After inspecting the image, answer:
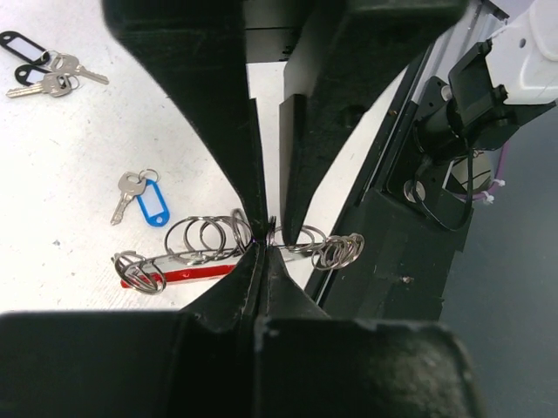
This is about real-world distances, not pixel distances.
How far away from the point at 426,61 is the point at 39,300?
539 millimetres

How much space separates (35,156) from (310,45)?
1.076ft

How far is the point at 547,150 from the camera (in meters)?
0.50

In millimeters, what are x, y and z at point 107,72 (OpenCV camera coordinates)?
(-173, -144, 347)

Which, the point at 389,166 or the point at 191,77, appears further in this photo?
the point at 389,166

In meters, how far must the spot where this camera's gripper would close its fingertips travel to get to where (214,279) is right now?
0.19

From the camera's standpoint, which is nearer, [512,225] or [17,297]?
[17,297]

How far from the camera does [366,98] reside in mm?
85

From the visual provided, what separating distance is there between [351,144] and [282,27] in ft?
1.09

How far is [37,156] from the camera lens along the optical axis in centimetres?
31.1

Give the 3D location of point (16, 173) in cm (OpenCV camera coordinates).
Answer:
(-23.3, -3.5, 30.3)

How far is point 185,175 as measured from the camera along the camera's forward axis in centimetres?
34.4

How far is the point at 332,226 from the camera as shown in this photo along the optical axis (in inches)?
14.83

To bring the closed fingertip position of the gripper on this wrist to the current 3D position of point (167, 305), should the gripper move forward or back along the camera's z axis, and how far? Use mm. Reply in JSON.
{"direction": "forward", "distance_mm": 161}

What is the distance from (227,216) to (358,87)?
0.28 meters

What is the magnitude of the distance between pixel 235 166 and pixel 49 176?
0.918ft

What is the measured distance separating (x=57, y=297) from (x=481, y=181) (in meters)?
0.50

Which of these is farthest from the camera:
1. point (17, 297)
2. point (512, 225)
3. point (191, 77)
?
point (512, 225)

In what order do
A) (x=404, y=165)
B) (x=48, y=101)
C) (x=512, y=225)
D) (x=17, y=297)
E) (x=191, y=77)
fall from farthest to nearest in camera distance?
(x=512, y=225) > (x=404, y=165) > (x=48, y=101) > (x=17, y=297) > (x=191, y=77)

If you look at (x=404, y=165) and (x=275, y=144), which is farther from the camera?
(x=404, y=165)

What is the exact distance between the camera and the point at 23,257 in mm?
289

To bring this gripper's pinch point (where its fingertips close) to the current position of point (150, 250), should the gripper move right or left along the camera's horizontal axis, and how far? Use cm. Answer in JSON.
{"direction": "left", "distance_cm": 11.3}

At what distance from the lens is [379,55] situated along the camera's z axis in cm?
6.8

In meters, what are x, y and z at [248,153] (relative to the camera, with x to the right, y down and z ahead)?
(-0.009, -0.018, 0.104)

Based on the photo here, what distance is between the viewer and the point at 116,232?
0.31 meters

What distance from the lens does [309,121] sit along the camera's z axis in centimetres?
9.2

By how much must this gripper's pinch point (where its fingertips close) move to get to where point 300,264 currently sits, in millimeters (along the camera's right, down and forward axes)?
(29, 36, 206)
